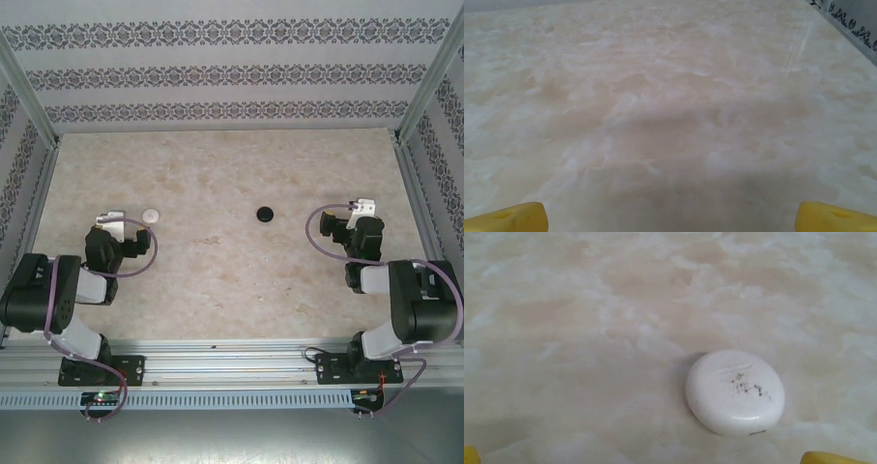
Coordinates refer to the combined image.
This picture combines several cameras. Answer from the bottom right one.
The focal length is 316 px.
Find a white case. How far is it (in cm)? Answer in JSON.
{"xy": [736, 391], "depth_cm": 15.3}
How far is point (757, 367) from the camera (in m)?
0.163
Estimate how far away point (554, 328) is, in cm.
20.9
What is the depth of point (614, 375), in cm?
18.4
